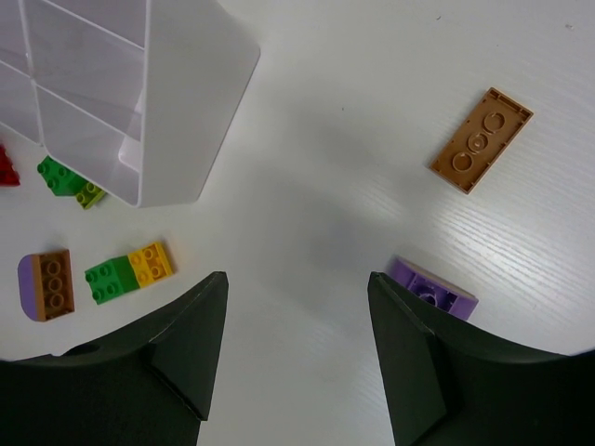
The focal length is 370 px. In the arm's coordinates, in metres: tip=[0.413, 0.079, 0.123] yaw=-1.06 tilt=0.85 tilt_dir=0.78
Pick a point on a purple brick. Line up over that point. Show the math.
Purple brick: pixel (432, 291)
Where the gripper would land: (349, 247)
Offset right in the picture ≈ 0.060 m
Offset up in the picture ≈ -0.027 m
Picture right, in the arm's axes = (cos(yaw), sin(yaw)) = (cos(-1.06), sin(-1.06)) = (0.489, -0.872)
Picture up, in the arm's axes = (-sin(yaw), cos(yaw)) = (0.872, 0.489)
Move = offset right · picture right + offset up · picture up = 0.060 · (0.489, -0.872) + (-0.027) · (0.872, 0.489) = (0.006, -0.066) m
New position = tip + move = (0.413, 0.079) + (0.006, -0.066) = (0.419, 0.013) m
Length of the move = √(0.006² + (-0.066)²) = 0.066 m
Lined up before moving (within 0.02 m)? 0.066 ≥ 0.02, so no
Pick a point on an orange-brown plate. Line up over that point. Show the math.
Orange-brown plate: pixel (482, 139)
Where the gripper would land: (349, 247)
Offset right in the picture ≈ 0.092 m
Offset up in the picture ≈ 0.076 m
Picture right, in the arm's axes = (cos(yaw), sin(yaw)) = (cos(-1.06), sin(-1.06)) = (0.489, -0.872)
Picture up, in the arm's axes = (-sin(yaw), cos(yaw)) = (0.872, 0.489)
Move = offset right · picture right + offset up · picture up = 0.092 · (0.489, -0.872) + 0.076 · (0.872, 0.489) = (0.111, -0.043) m
New position = tip + move = (0.413, 0.079) + (0.111, -0.043) = (0.524, 0.036) m
Length of the move = √(0.111² + (-0.043)²) = 0.119 m
Lined up before moving (within 0.02 m)? 0.119 ≥ 0.02, so no
